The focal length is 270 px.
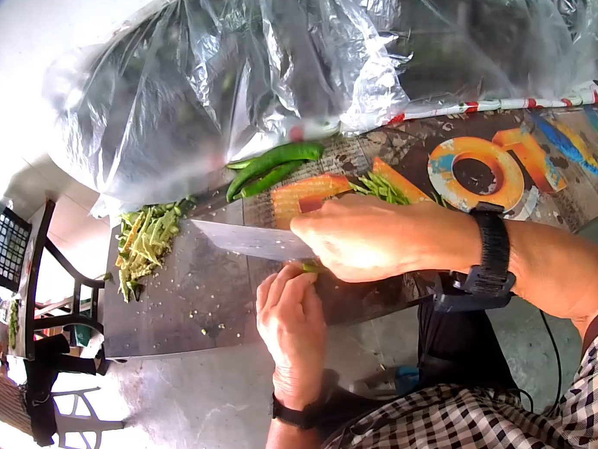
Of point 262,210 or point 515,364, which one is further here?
point 515,364

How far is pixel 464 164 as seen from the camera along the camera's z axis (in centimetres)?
32.1

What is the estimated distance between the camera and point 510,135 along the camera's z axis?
31.9 cm

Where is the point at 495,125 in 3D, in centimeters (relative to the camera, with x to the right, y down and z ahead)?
(32.6, -17.6, 33.7)

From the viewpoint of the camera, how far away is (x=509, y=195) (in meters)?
0.279

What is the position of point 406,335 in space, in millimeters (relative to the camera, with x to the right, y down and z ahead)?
(400, 422, 885)

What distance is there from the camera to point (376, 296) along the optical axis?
0.908 ft

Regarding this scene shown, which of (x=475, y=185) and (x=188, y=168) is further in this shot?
(x=188, y=168)

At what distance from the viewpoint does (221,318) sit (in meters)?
0.317

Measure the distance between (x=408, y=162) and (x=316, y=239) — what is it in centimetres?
22.1

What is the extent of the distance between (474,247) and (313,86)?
0.309 m

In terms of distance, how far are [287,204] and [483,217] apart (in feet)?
0.863

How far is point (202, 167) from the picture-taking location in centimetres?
42.8

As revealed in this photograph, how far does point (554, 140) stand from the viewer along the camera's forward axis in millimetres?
287

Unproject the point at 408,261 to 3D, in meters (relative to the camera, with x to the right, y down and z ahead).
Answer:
(0.069, 0.023, 0.158)

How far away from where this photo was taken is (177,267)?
377 mm

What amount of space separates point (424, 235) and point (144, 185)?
503 millimetres

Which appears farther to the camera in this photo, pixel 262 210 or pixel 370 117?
pixel 262 210

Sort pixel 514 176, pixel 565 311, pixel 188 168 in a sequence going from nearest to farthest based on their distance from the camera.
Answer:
pixel 565 311
pixel 514 176
pixel 188 168

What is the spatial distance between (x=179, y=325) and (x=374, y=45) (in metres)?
0.451

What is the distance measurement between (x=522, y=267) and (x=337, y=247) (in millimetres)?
134

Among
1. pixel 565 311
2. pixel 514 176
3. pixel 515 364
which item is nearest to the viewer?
pixel 565 311

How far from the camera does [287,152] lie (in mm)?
380
